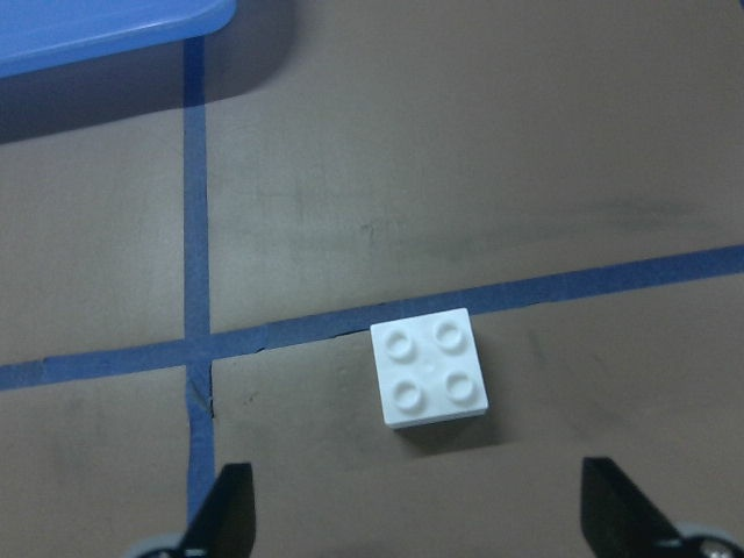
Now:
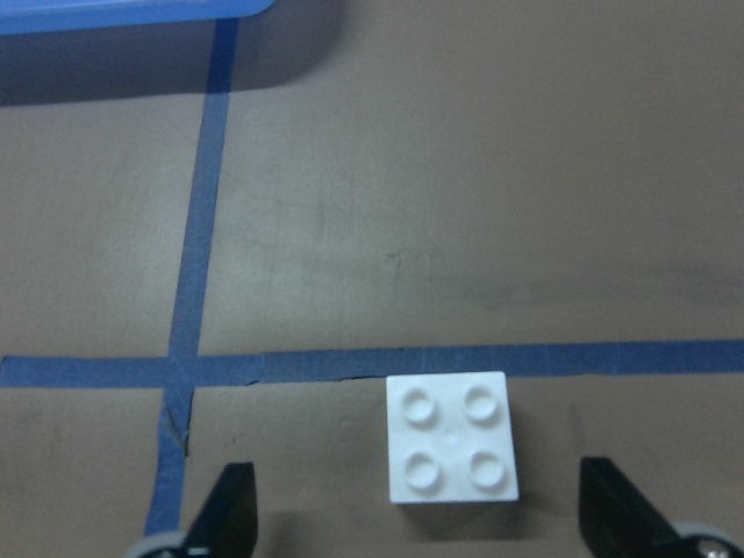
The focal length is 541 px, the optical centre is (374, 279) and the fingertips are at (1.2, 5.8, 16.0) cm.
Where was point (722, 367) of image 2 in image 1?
[653, 282]
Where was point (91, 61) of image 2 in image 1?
[77, 91]
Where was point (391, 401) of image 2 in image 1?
[376, 345]
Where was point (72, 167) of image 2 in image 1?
[76, 189]
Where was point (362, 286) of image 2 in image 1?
[342, 256]
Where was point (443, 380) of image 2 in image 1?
[417, 321]
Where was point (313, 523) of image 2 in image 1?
[326, 457]
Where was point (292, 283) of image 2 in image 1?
[282, 261]
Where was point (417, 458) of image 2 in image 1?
[402, 386]
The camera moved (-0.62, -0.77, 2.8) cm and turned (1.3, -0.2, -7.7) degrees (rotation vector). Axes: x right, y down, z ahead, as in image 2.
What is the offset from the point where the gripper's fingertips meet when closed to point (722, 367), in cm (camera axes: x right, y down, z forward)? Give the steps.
Same point in image 1: (653, 282)
Lens distortion: small
Without the rotation = (653, 282) rotated by (-1.3, 0.2, 7.7) degrees = (652, 332)
Shift in x = 652 − 722 = -70 px
Pixels from centre = 652 − 374 = 278 px
Depth = (focal length × move right − pixels from centre × move ahead) ÷ shift = (541 × (-0.62) − 278 × 2.8) ÷ (-70) = (-335.42 − 778.4) ÷ (-70) = -1113.82 ÷ (-70) = 15.9 cm
Right of the camera = (x − centre x) × depth ÷ focal length = (722 − 374) × 15.9 ÷ 541 = 10.2 cm
Down from the camera = (y − centre y) × depth ÷ focal length = (367 − 279) × 15.9 ÷ 541 = 2.6 cm
From the fingertips = (right, down, depth) − fingertips = (10.2, 2.6, 15.9) − (1.2, 5.8, 16.0) = (9.0, -3.2, -0.1) cm
Would closing now pinch that exact spot? no
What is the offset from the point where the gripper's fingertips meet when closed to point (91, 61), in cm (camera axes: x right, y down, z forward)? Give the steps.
Same point in image 1: (77, 91)
Lens distortion: small
Without the rotation = (77, 91) rotated by (-1.3, 0.2, 7.7) degrees = (109, 67)
Shift in x = 109 − 91 = 18 px
Pixels from centre = 109 − 374 = -265 px
Depth = (focal length × move right − pixels from centre × move ahead) ÷ shift = (541 × (-0.62) − (-265) × 2.8) ÷ 18 = (-335.42 − (-742)) ÷ 18 = 406.58 ÷ 18 = 22.6 cm
Right of the camera = (x − centre x) × depth ÷ focal length = (91 − 374) × 22.6 ÷ 541 = -11.8 cm
Down from the camera = (y − centre y) × depth ÷ focal length = (61 − 279) × 22.6 ÷ 541 = -9.1 cm
From the fingertips = (right, down, depth) − fingertips = (-11.8, -9.1, 22.6) − (1.2, 5.8, 16.0) = (-13.0, -14.9, 6.6) cm
Would closing now pinch that exact spot? no
